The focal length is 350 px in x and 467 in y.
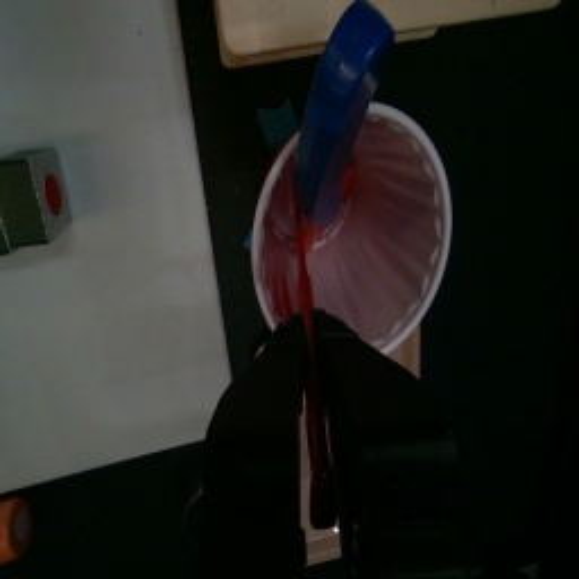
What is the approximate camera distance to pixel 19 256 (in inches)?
10.13

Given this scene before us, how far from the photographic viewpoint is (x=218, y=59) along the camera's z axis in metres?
0.246

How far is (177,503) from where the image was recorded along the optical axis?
35.5 cm

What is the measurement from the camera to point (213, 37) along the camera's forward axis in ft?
0.793

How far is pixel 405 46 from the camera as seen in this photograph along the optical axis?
270 mm

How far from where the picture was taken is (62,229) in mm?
241

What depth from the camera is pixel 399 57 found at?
10.69 inches
